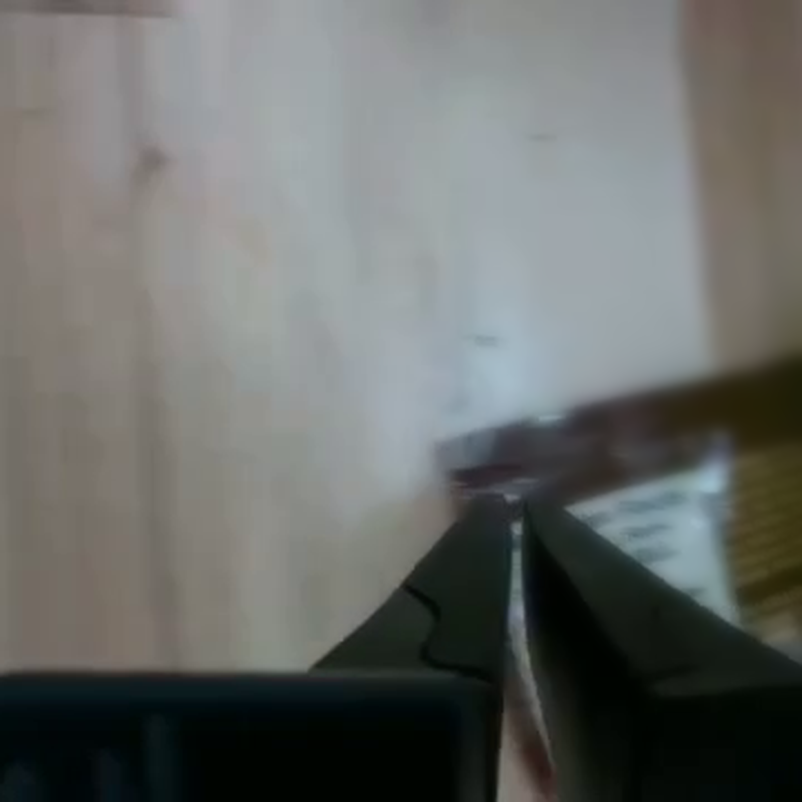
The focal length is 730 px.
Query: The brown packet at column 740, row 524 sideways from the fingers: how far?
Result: 43 mm right
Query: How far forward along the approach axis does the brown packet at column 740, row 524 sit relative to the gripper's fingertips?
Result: 22 mm
